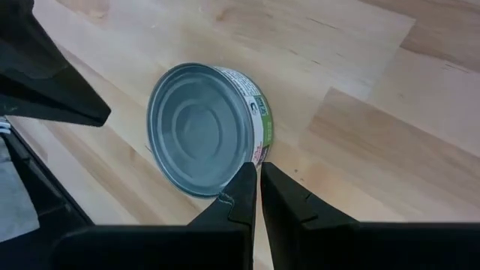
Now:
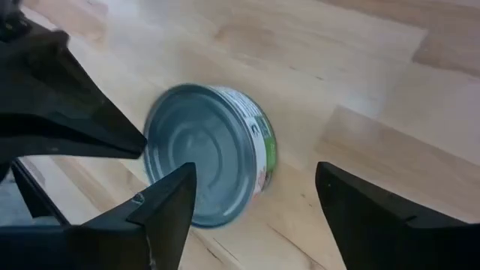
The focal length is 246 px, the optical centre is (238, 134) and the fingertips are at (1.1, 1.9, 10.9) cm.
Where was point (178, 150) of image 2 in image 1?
[182, 125]
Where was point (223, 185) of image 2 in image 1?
[223, 159]
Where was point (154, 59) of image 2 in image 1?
[157, 39]
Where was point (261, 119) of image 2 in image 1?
[259, 98]
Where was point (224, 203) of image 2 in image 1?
[223, 176]
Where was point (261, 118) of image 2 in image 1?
[259, 98]
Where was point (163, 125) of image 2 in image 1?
[167, 102]
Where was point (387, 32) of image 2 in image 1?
[379, 20]
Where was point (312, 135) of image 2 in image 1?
[306, 114]
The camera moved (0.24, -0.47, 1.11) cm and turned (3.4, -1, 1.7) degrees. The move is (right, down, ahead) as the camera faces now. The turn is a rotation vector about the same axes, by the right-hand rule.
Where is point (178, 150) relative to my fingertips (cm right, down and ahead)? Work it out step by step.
Same point in image 1: (182, 125)
Lens distortion: small
Without the rotation = (182, 125) rotated by (-3.4, 1, -1.7) degrees = (186, 141)
Disparity in y = 141 - 150 = -9 px, too small to triangulate
Depth ~ 14.8 cm
Right of the camera = (x - centre x) * depth / focal length = (178 - 238) * 14.8 / 246 = -3.6 cm
Down from the camera = (y - centre y) * depth / focal length = (150 - 134) * 14.8 / 246 = 1.0 cm
Offset = (right, down, depth) - fingertips = (-3.6, 1.0, 14.8) - (1.1, 1.9, 10.9) = (-4.7, -0.9, 3.9) cm
Between the fingers? no
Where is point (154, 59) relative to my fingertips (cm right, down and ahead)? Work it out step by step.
Same point in image 1: (157, 39)
Lens distortion: small
Without the rotation = (157, 39) rotated by (-3.4, 1, -1.7) degrees = (161, 58)
Disparity in x = 161 - 154 = 7 px, too small to triangulate
Depth ~ 19.6 cm
Right of the camera = (x - centre x) * depth / focal length = (154 - 238) * 19.6 / 246 = -6.7 cm
Down from the camera = (y - centre y) * depth / focal length = (59 - 134) * 19.6 / 246 = -6.0 cm
Offset = (right, down, depth) - fingertips = (-6.7, -6.0, 19.6) - (1.1, 1.9, 10.9) = (-7.8, -7.9, 8.7) cm
Between the fingers? no
